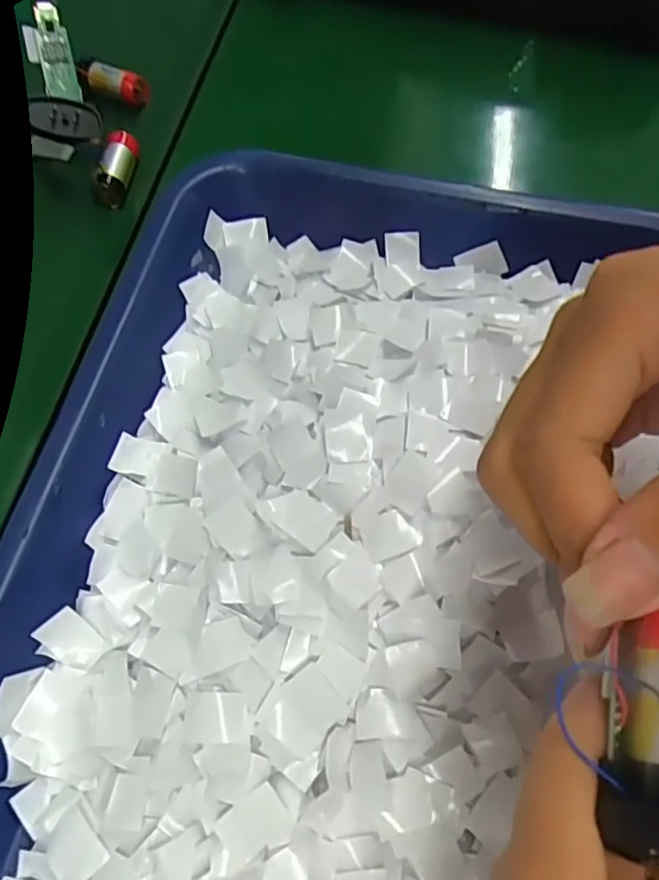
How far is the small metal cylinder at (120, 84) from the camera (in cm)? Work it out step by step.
Edges: (81, 70), (149, 96)
True span ≈ 3.9 cm
Apparent span = √((149 − 81)² + (96 − 70)²) = 73 px
Focal length ≈ 610 px
Depth = focal length × true span ÷ apparent span = 610 × 3.9 ÷ 73 = 32.6 cm
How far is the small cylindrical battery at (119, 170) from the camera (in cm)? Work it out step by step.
Edges: (128, 132), (103, 205)
True span ≈ 3.9 cm
Apparent span = √((128 − 103)² + (205 − 132)²) = 77 px
Depth = focal length × true span ÷ apparent span = 610 × 3.9 ÷ 77 = 30.9 cm
